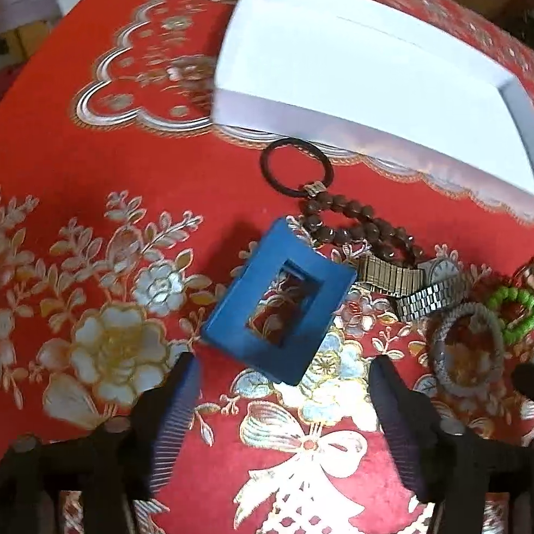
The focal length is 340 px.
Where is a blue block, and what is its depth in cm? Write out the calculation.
Position in the image: (328, 280)
Opposite edges: (245, 363), (315, 252)
Apparent size = √((315 - 245)² + (363 - 252)²) = 131 px
Actual size ≈ 6.2 cm
Distance from the camera = focal length · actual size / apparent size = 340 · 6.2 / 131 = 16.1 cm
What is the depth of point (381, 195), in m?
0.211
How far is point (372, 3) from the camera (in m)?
0.253
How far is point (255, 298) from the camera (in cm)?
14.6
